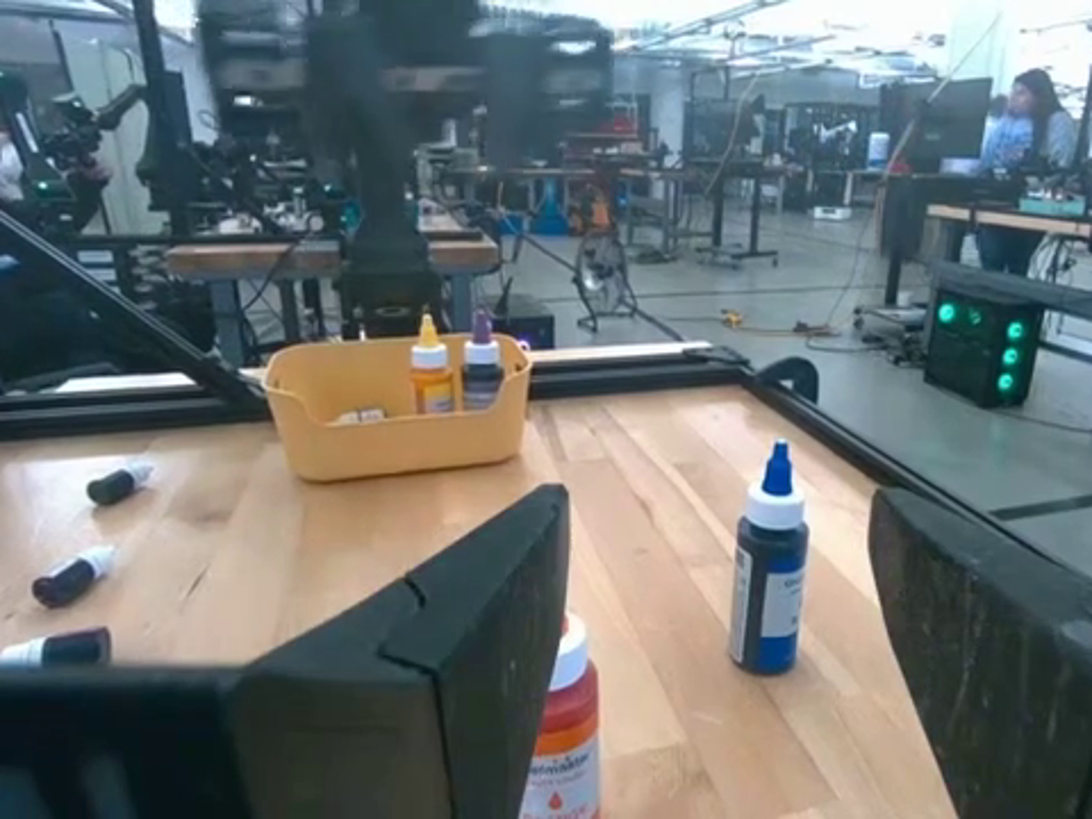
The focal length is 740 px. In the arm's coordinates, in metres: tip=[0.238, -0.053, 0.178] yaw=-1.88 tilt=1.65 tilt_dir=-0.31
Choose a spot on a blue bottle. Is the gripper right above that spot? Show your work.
Blue bottle: at (770, 578)
Spot straight below the gripper: below the picture
Gap right in the picture ≈ 0.048 m
Gap up in the picture ≈ 0.220 m
Picture right, in the arm's axes = (cos(yaw), sin(yaw)) = (cos(-1.88), sin(-1.88)) = (-0.304, -0.953)
Picture up, in the arm's axes = (-sin(yaw), cos(yaw)) = (0.953, -0.304)
Move = gap right × picture right + gap up × picture up = 0.048 × (-0.304, -0.953) + 0.220 × (0.953, -0.304) = (0.195, -0.113) m
Target = tip + move = (0.238, -0.053) + (0.195, -0.113) = (0.433, -0.166) m
Length of the move = √(0.195² + (-0.113)²) = 0.225 m
Lined up (within 0.02 m)? 0.225 ≥ 0.02, so no
